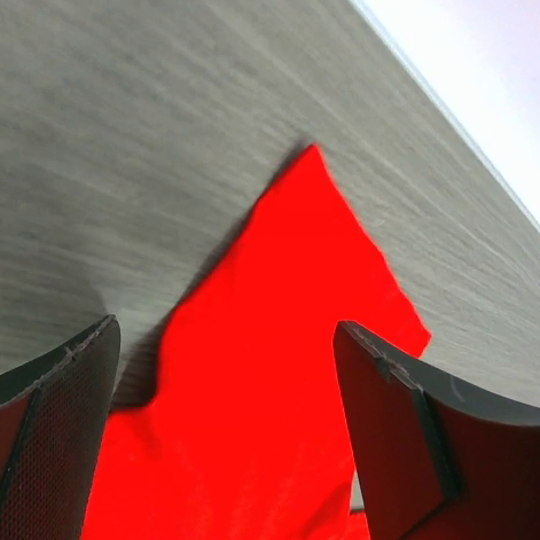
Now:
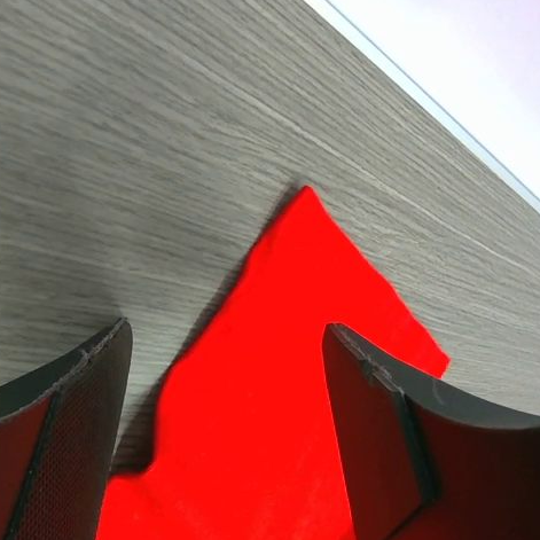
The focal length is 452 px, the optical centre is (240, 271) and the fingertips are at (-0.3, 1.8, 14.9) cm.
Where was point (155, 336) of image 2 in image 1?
[159, 277]
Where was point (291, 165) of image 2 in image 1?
[299, 123]
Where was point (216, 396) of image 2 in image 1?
[214, 343]
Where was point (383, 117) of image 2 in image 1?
[384, 90]
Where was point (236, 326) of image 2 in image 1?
[237, 275]
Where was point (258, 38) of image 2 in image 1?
out of view
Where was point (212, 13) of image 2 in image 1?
out of view
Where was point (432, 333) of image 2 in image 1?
[417, 309]
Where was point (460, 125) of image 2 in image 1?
[450, 111]
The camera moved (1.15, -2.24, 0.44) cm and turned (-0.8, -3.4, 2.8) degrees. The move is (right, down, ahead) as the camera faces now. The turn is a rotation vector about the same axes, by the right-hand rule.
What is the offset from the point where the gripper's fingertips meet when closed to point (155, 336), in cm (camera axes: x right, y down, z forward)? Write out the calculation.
Same point in image 1: (159, 277)
Lens distortion: small
Corrected for the turn = (159, 277) rotated by (0.8, 3.4, -2.8) degrees = (187, 274)
Shift in y = 274 − 336 = -62 px
Pixels from centre = 274 − 271 = 3 px
Depth = (focal length × move down − pixels from centre × move ahead) ÷ shift = (452 × (-2.24) − 3 × 0.44) ÷ (-62) = (-1012.48 − 1.32) ÷ (-62) = -1013.8 ÷ (-62) = 16.4 cm
Right of the camera = (x − centre x) × depth ÷ focal length = (155 − 240) × 16.4 ÷ 452 = -3.1 cm
Down from the camera = (y − centre y) × depth ÷ focal length = (336 − 271) × 16.4 ÷ 452 = 2.4 cm
From the fingertips = (right, down, depth) − fingertips = (-3.1, 2.4, 16.4) − (-0.3, 1.8, 14.9) = (-2.8, 0.6, 1.5) cm
Between the fingers? maybe
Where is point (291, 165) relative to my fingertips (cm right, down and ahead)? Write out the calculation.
Same point in image 1: (299, 123)
Lens distortion: small
Corrected for the turn = (299, 123) rotated by (0.8, 3.4, -2.8) degrees = (319, 111)
Shift in y = 111 − 165 = -54 px
Pixels from centre = 111 − 271 = -160 px
Depth = (focal length × move down − pixels from centre × move ahead) ÷ shift = (452 × (-2.24) − (-160) × 0.44) ÷ (-54) = (-1012.48 − (-70.4)) ÷ (-54) = -942.08 ÷ (-54) = 17.4 cm
Right of the camera = (x − centre x) × depth ÷ focal length = (291 − 240) × 17.4 ÷ 452 = 2.0 cm
Down from the camera = (y − centre y) × depth ÷ focal length = (165 − 271) × 17.4 ÷ 452 = -4.1 cm
From the fingertips = (right, down, depth) − fingertips = (2.0, -4.1, 17.4) − (-0.3, 1.8, 14.9) = (2.3, -5.9, 2.5) cm
Between the fingers? no
